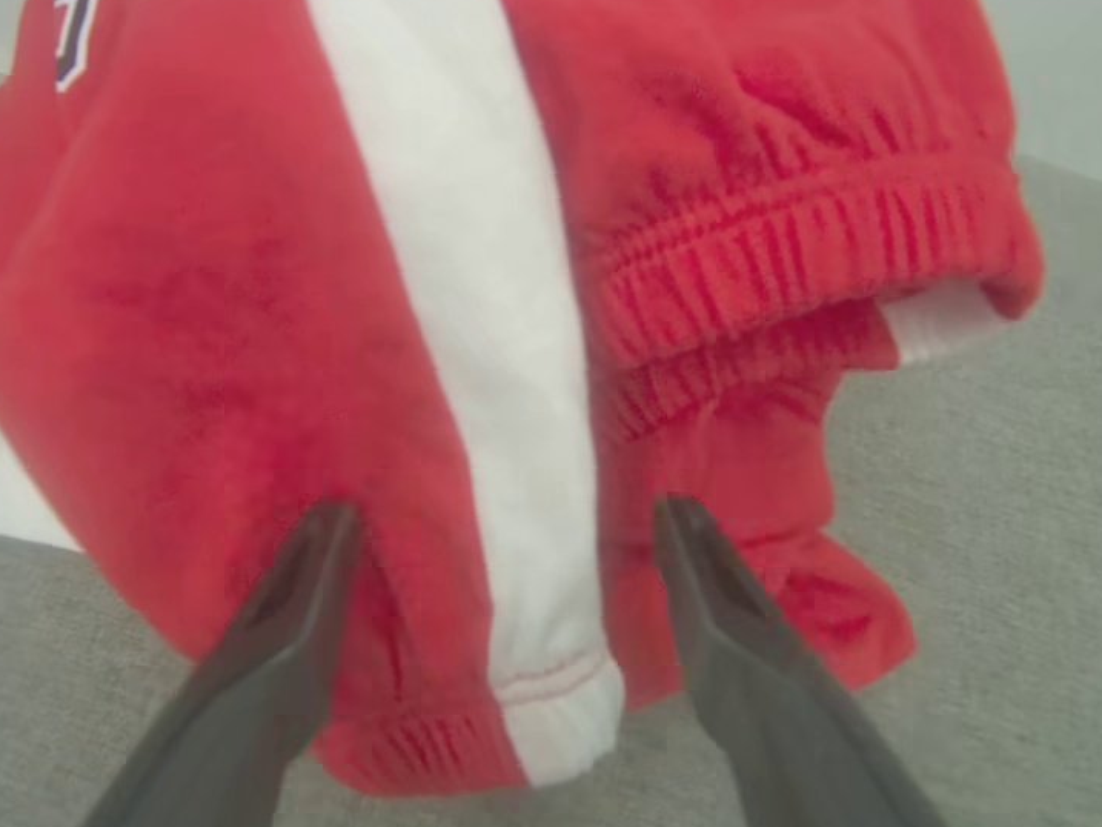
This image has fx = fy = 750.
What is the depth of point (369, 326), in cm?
8.0
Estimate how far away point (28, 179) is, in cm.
16.3
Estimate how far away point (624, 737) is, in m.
0.153
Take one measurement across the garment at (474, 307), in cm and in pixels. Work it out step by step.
True span ≈ 13.3 cm
Edges: (11, 452), (1013, 140)
Apparent span = √((1013 − 11)² + (452 − 140)²) = 1049 px
